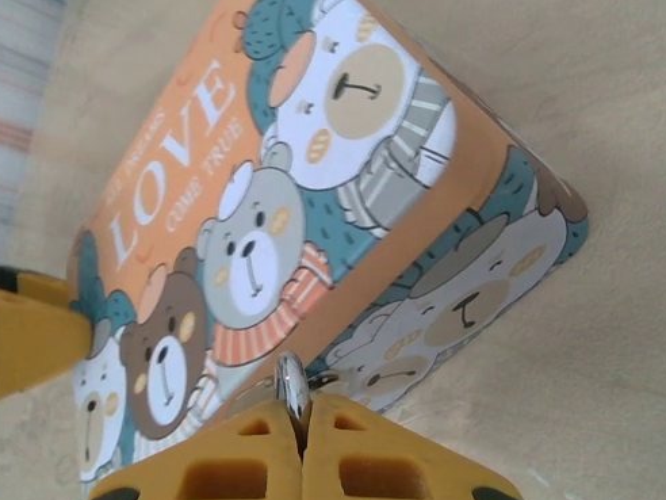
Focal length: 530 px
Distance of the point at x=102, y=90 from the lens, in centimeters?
roughly 49.8 centimeters

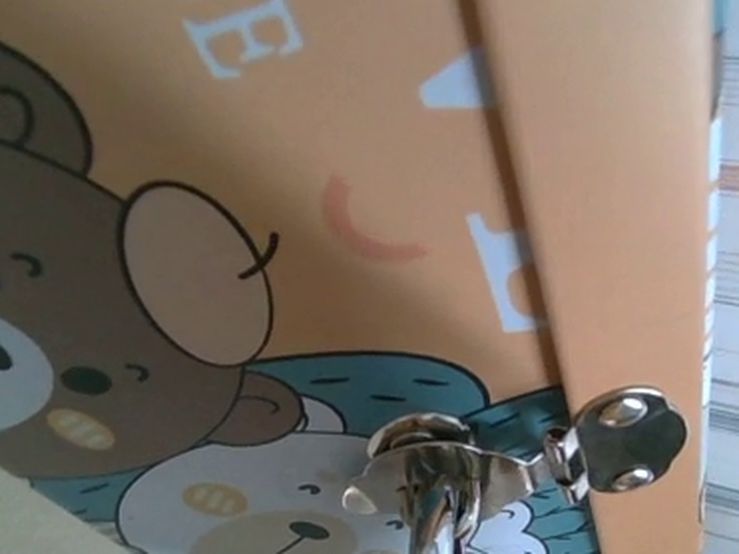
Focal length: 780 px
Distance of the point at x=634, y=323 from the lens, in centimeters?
roughly 6.8 centimeters

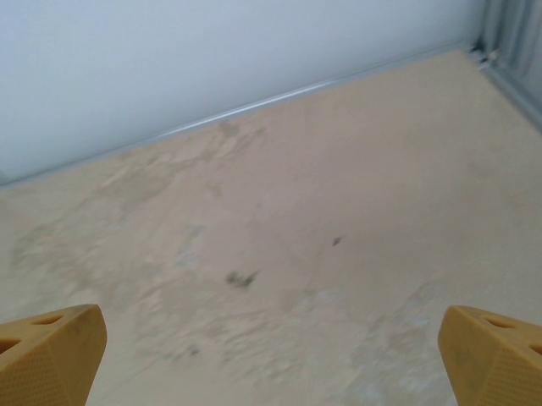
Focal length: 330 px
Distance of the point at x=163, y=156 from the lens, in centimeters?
roughly 49.3 centimeters

